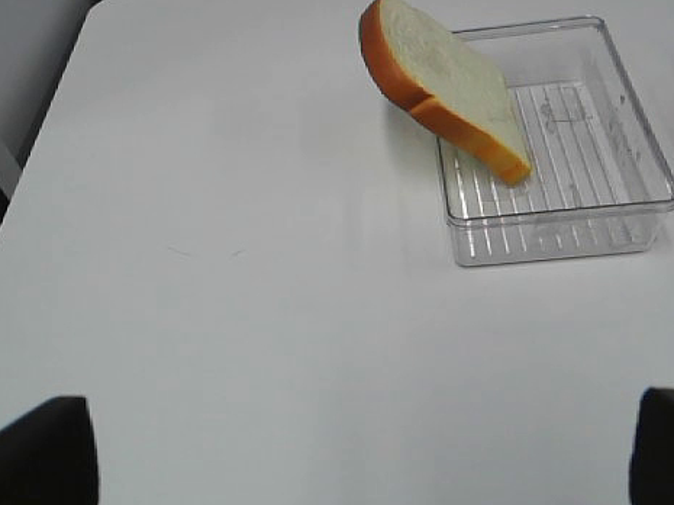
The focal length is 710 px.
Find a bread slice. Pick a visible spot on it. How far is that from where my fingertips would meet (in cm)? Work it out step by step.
Where the fingertips would meet: at (362, 442), depth ≈ 12.1 cm
Bread slice: at (425, 68), depth ≈ 44.3 cm
Forward = object depth - fingertip depth = 44.3 - 12.1 = 32.2 cm
Right of the fingertips ≈ 3.9 cm
Down from the fingertips ≈ -14.6 cm
Straight-line distance = sqrt(forward^2 + right^2 + down^2) = sqrt(32.2^2 + 3.9^2 + (-14.6)^2) = 35.6 cm
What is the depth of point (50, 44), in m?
0.642
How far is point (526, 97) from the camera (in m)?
0.547
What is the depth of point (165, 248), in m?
0.479
